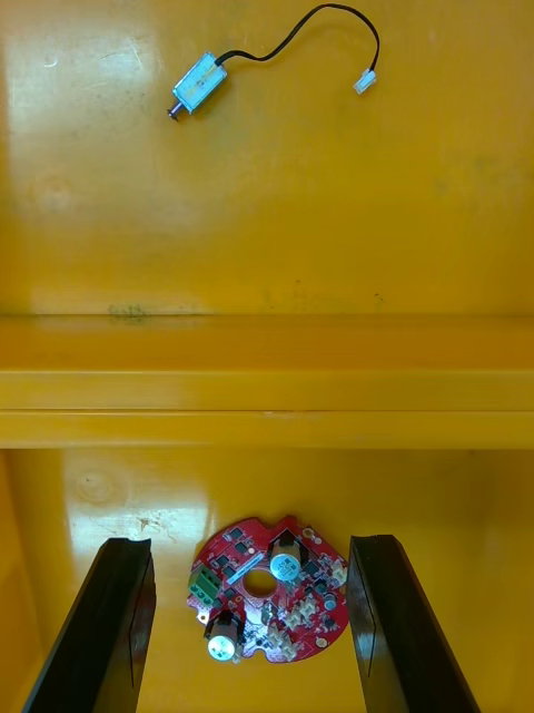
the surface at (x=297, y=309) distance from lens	21cm
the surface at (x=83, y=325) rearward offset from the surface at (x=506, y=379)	5cm
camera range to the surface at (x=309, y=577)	24cm
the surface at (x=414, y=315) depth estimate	21cm
